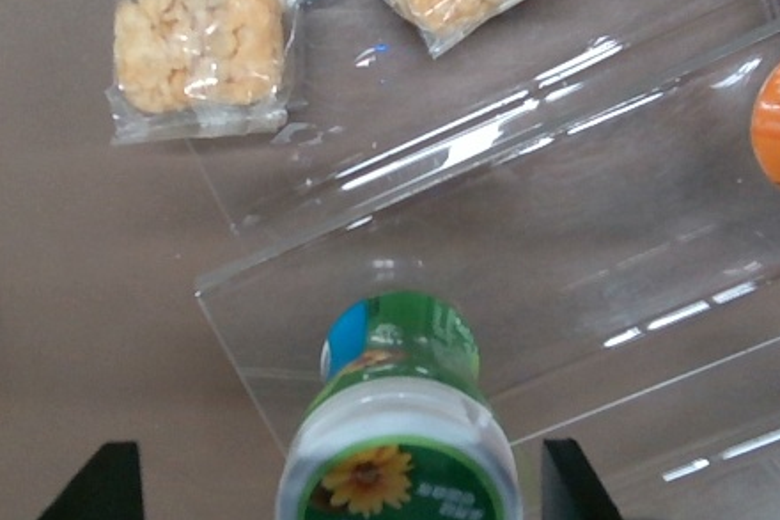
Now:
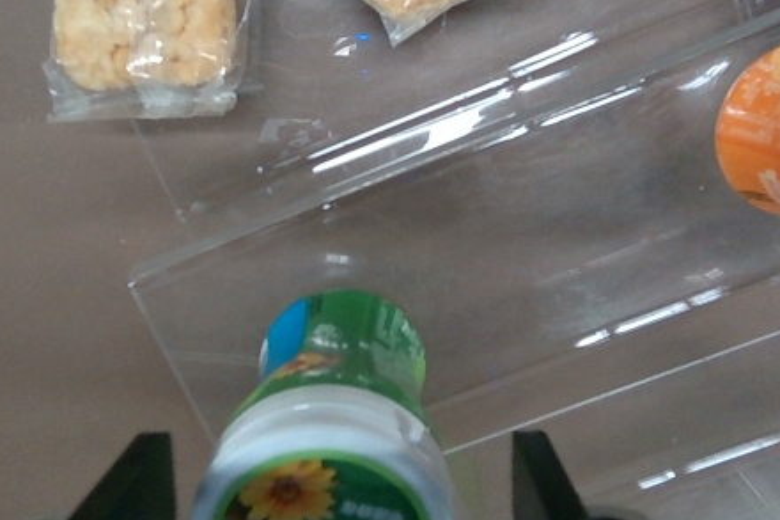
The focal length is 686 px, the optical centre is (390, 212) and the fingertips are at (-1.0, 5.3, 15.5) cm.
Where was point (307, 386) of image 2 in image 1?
[375, 379]
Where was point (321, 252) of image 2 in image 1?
[373, 258]
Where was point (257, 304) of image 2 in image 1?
[316, 309]
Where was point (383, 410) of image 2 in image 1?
[450, 399]
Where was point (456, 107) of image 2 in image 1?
[495, 114]
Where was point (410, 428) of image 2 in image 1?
[477, 414]
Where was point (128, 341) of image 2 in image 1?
[190, 350]
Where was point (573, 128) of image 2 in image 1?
[612, 129]
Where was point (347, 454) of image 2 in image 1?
[421, 439]
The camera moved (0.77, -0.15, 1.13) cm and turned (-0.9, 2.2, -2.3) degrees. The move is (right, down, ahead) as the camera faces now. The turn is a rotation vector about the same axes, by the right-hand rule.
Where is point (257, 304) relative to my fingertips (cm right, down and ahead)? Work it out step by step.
In image 1: (316, 309)
Lens distortion: small
With the camera's turn undone = (316, 309) rotated by (0.9, -2.2, 2.3) degrees = (286, 295)
Shift in x = 286 - 257 = 29 px
Pixels from centre = 286 - 390 = -104 px
Depth = (focal length * move right - pixels from centre * move ahead) / shift = (686 * 0.77 - (-104) * 1.13) / 29 = (528.22 - (-117.52)) / 29 = 645.74 / 29 = 22.3 cm
Right of the camera = (x - centre x) * depth / focal length = (257 - 390) * 22.3 / 686 = -4.3 cm
Down from the camera = (y - centre y) * depth / focal length = (304 - 212) * 22.3 / 686 = 3.0 cm
Offset = (right, down, depth) - fingertips = (-4.3, 3.0, 22.3) - (-1.0, 5.3, 15.5) = (-3.3, -2.3, 6.8) cm
Between the fingers? no
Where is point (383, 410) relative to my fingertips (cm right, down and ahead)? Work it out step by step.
In image 1: (450, 399)
Lens distortion: small
With the camera's turn undone = (450, 399) rotated by (0.9, -2.2, 2.3) degrees = (416, 389)
Shift in x = 416 - 383 = 33 px
Pixels from centre = 416 - 390 = 26 px
Depth = (focal length * move right - pixels from centre * move ahead) / shift = (686 * 0.77 - 26 * 1.13) / 33 = (528.22 - 29.38) / 33 = 498.84 / 33 = 15.1 cm
Right of the camera = (x - centre x) * depth / focal length = (383 - 390) * 15.1 / 686 = -0.2 cm
Down from the camera = (y - centre y) * depth / focal length = (410 - 212) * 15.1 / 686 = 4.4 cm
Offset = (right, down, depth) - fingertips = (-0.2, 4.4, 15.1) - (-1.0, 5.3, 15.5) = (0.8, -0.9, -0.4) cm
Between the fingers? yes
